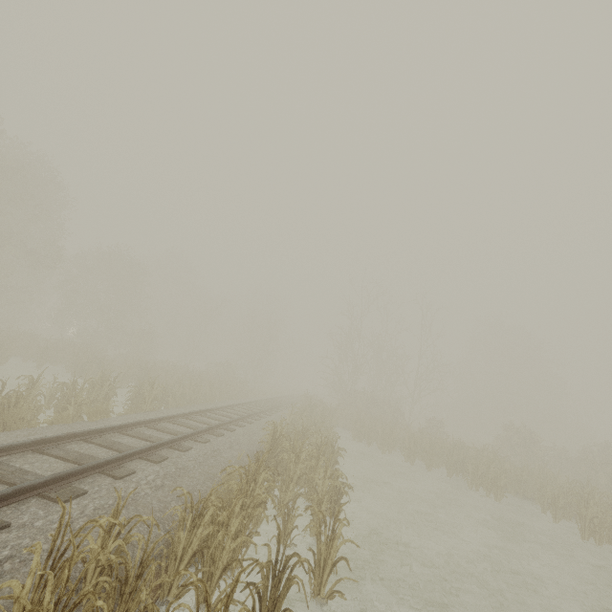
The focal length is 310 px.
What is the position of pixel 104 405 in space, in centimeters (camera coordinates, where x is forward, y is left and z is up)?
(1130, 743, -369)

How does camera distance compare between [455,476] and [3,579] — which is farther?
[455,476]

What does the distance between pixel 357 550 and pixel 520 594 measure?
384 cm

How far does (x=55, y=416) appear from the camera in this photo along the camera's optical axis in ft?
28.8

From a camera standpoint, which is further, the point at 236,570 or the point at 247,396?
the point at 247,396

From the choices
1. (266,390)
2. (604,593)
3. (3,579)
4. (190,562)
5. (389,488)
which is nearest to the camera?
(3,579)

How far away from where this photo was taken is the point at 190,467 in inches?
297

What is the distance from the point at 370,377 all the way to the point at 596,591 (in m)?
29.4

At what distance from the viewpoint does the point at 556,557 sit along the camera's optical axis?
376 inches

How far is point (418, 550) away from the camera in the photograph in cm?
809

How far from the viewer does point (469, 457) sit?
16.8 metres

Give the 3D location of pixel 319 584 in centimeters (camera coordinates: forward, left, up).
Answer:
(504, -23, -459)

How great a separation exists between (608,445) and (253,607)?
110 feet

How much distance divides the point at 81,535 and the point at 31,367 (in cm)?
2201

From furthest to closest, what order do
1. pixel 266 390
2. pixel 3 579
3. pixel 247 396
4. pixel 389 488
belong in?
pixel 266 390, pixel 247 396, pixel 389 488, pixel 3 579

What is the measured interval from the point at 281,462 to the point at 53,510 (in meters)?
5.89

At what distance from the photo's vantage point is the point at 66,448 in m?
6.46

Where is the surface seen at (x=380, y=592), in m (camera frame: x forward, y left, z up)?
(6.06, -1.47, -5.67)

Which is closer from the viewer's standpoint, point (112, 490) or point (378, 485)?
point (112, 490)

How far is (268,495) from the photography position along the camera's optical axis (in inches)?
219

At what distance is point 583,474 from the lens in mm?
21453
